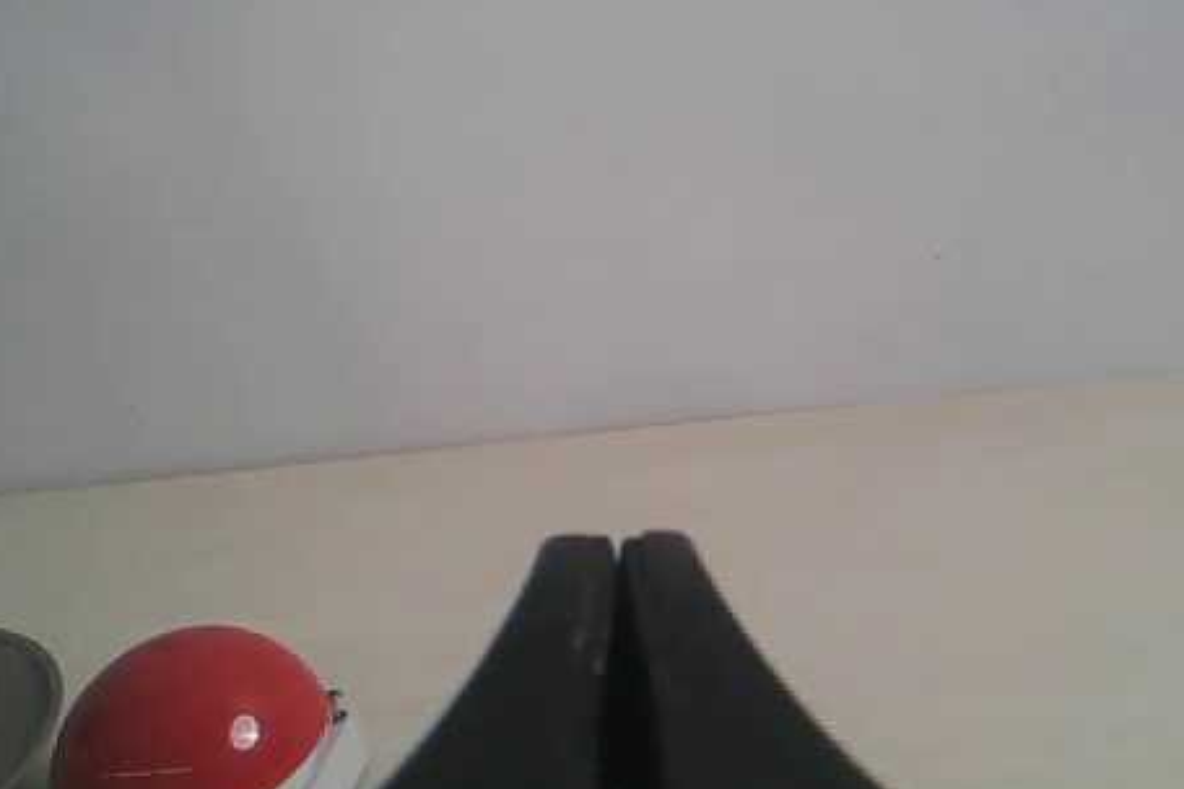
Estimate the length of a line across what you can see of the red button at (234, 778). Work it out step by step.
Physical size: about 10.2 cm
Edges: (48, 778), (359, 778)
Size in pixels = 359 - 48 = 311 px
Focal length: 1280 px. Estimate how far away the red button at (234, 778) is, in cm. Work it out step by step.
Distance = focal length * physical size / size in pixels = 1280 * 10.2 / 311 = 42.0 cm
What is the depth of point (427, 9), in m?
0.664
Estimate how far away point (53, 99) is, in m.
0.683
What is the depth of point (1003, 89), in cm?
68.0
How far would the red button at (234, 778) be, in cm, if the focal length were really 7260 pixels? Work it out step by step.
Distance = focal length * physical size / size in pixels = 7260 * 10.2 / 311 = 238.1 cm
